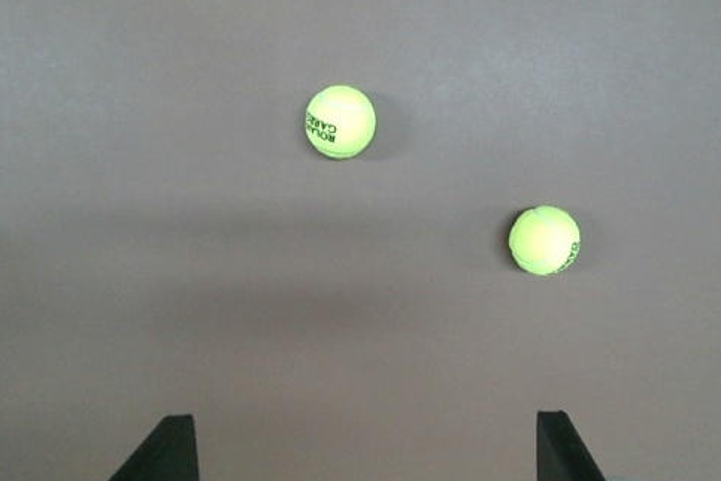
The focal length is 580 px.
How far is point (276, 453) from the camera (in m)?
0.640
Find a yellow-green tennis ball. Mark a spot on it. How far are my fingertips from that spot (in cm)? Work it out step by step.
Where the fingertips would meet: at (366, 423), depth: about 16.4 cm
Yellow-green tennis ball: at (545, 233), depth: about 54.5 cm
Ahead = object depth - fingertip depth = 54.5 - 16.4 = 38.1 cm
Right of the fingertips: about 14.3 cm
Down from the fingertips: about -4.0 cm
Total distance = sqrt(ahead^2 + right^2 + down^2) = sqrt(38.1^2 + 14.3^2 + (-4.0)^2) = 40.9 cm
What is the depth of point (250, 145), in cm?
59.7
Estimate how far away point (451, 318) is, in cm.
61.7
